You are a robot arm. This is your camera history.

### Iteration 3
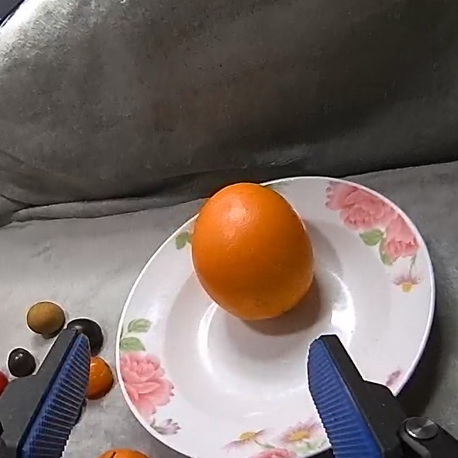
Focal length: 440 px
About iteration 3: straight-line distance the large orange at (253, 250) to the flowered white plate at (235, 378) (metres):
0.07

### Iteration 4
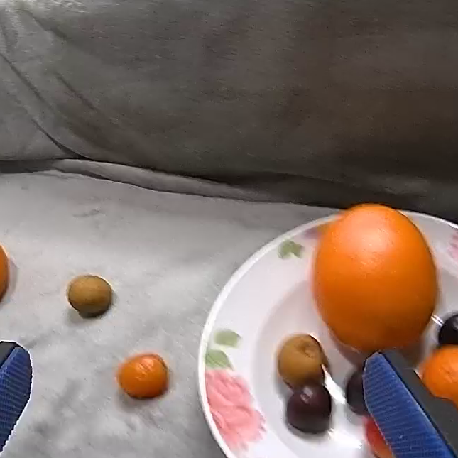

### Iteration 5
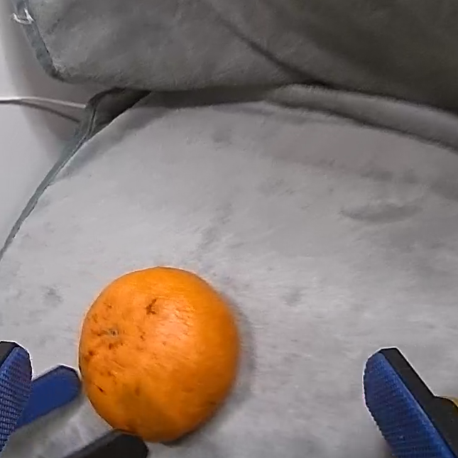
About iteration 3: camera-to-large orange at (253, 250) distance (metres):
0.22
